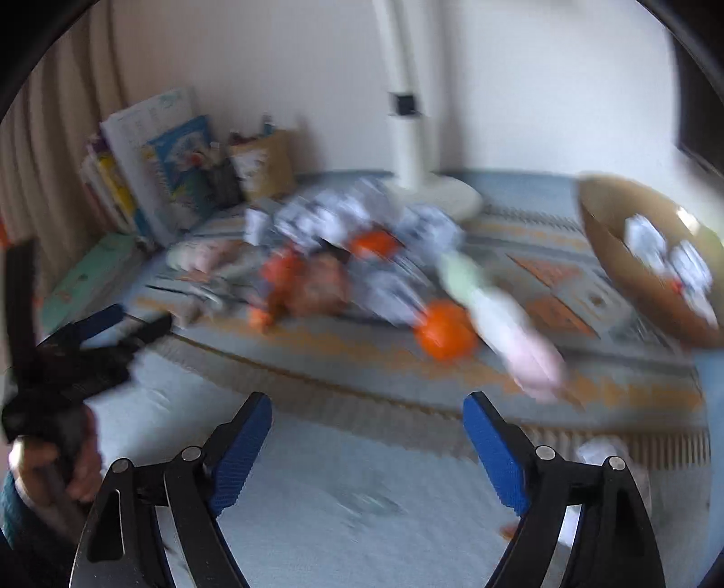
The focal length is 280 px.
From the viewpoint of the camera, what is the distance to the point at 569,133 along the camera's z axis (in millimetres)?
244

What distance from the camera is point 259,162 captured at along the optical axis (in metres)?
0.370

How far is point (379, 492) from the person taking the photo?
0.133 meters

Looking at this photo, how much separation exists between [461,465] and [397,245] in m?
0.187

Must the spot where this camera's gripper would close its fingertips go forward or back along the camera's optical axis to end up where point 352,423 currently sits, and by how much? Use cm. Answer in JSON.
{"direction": "forward", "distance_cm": 3.6}

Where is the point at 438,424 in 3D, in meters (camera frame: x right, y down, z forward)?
(0.044, 0.063, 0.154)

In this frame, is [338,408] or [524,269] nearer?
[338,408]

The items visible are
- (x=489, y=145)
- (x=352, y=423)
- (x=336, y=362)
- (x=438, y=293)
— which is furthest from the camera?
(x=489, y=145)

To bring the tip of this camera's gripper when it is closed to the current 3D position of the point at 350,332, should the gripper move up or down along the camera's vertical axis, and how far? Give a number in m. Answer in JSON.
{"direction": "up", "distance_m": 0.027}

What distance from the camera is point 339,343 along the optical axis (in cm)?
20.9

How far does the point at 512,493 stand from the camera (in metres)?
0.061

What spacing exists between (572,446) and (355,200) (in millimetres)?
252

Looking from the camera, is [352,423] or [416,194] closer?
[352,423]

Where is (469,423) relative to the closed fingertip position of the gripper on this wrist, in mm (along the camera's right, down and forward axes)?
(42, 6, -26)

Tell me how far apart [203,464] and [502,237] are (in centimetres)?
31.1

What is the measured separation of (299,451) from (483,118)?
0.440 meters

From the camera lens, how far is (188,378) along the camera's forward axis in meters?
0.209

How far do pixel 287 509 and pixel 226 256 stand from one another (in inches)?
12.44

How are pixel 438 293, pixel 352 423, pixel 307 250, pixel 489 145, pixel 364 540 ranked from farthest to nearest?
pixel 489 145 → pixel 307 250 → pixel 438 293 → pixel 352 423 → pixel 364 540

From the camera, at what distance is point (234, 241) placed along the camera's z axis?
0.366 metres

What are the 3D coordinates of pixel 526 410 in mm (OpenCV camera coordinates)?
(101, 56, 147)

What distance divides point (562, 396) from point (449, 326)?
9.5cm

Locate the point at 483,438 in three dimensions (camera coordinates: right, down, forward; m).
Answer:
(0.043, 0.043, 0.088)

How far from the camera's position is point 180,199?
16.37 inches

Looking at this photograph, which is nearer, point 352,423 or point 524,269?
point 352,423

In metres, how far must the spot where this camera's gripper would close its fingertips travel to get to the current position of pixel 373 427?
0.043

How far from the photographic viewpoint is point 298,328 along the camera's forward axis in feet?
0.743
